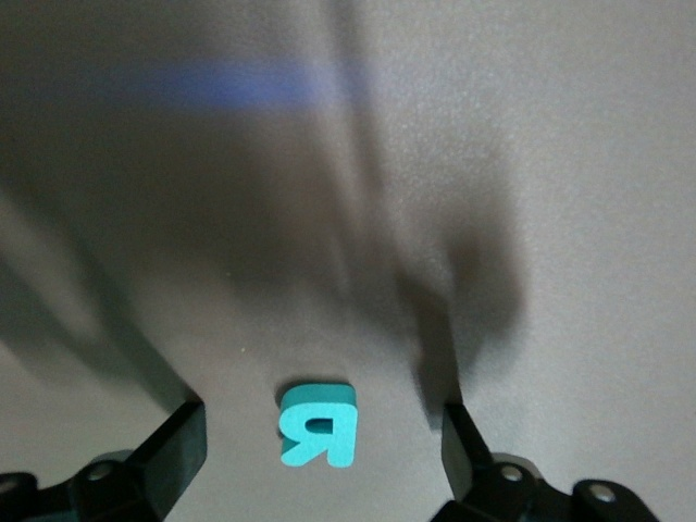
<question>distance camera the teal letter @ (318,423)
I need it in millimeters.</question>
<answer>approx. 141 mm</answer>
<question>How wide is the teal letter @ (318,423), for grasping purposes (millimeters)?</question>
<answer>approx. 25 mm</answer>
